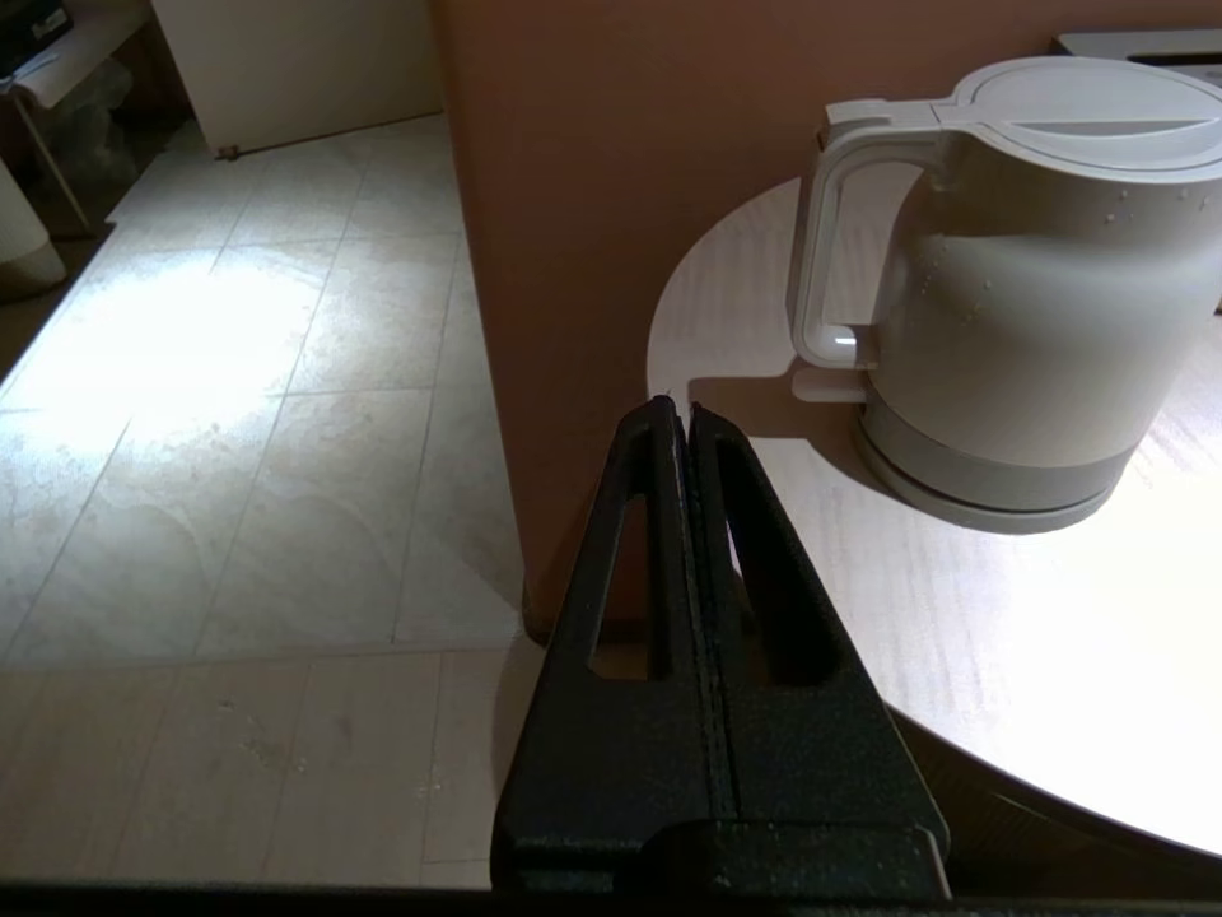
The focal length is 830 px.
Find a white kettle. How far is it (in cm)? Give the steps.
Position in the image: (1043, 273)
Edge pixels: (819, 141), (1188, 349)
Size in the image = sqrt((1188 - 819)^2 + (349 - 141)^2) = 424 px
Real size ≈ 18.2 cm
Depth = focal length * real size / size in the image = 830 * 18.2 / 424 = 35.6 cm
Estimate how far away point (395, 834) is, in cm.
100.3
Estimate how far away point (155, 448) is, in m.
1.446
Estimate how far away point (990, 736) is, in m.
0.346
